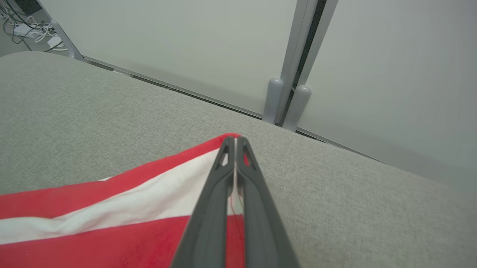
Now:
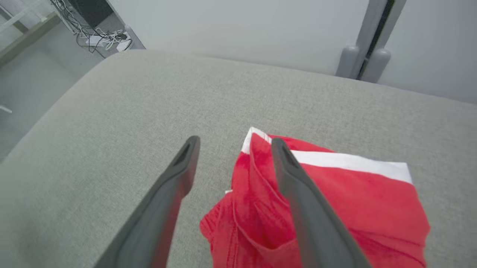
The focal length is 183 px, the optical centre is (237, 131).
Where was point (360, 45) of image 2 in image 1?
[285, 78]
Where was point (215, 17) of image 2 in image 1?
[146, 27]
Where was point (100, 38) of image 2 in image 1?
[29, 29]
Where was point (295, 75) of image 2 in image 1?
[193, 109]
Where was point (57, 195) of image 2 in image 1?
out of view
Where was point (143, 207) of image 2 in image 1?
on the gripper
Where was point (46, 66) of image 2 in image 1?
out of view
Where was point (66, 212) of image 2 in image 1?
out of view
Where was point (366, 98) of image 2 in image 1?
[255, 145]
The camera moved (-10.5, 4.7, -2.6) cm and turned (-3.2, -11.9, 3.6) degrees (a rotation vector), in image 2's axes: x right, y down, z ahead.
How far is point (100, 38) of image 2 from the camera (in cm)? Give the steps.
In image 1: (29, 29)
Lens distortion: too large to triangulate
Depth by eye ≈ 143.1 cm
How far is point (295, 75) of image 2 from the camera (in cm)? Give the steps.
In image 1: (193, 109)
Lens distortion: small
Without the rotation = (193, 109) rotated by (3.2, 11.9, -3.6) degrees = (230, 101)
Parallax in x = 230 - 295 = -65 px
Pixels from centre = 230 - 237 = -7 px
Depth = (focal length × move right - pixels from centre × move ahead) / parallax = (183 × (-10.5) - (-7) × (-2.6)) / (-65) = (-1921.5 - 18.2) / (-65) = -1939.7 / (-65) = 29.8 cm
